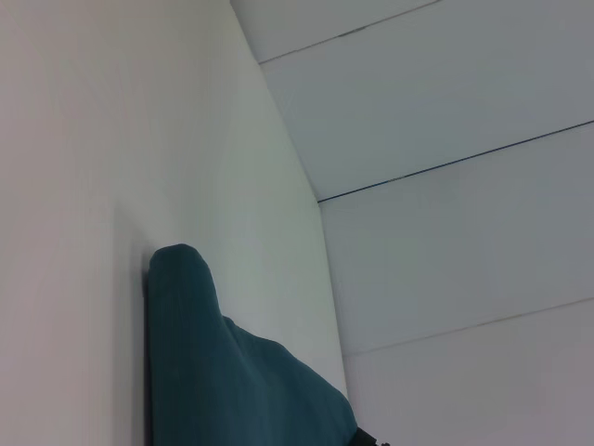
<question>Tell me which of the blue shirt near x=224, y=381 and the point at x=431, y=137 sits nearer to the lens. Answer in JSON.</question>
<answer>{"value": "blue shirt near x=224, y=381"}</answer>
<question>Estimate the camera's range to the point at x=473, y=295. Measure in centimeters. Roughly is fine. Answer in JSON.</question>
<answer>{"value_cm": 96}</answer>
<question>Of the two, the pale panelled wall near x=445, y=231 and the white table near x=83, y=186, which is closest to the camera? Answer in JSON.</question>
<answer>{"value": "white table"}</answer>
<question>I'm trying to figure out how much farther back the point at x=339, y=388 is than the point at x=66, y=327. Any idea? Measure in centimeters. Roughly is fine. Answer in JSON.</question>
<answer>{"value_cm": 63}</answer>
<question>how far the pale panelled wall near x=445, y=231 from the white table near x=83, y=186
Measure in centimeters. Roughly is fine. Answer in JSON.</question>
<answer>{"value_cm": 85}</answer>
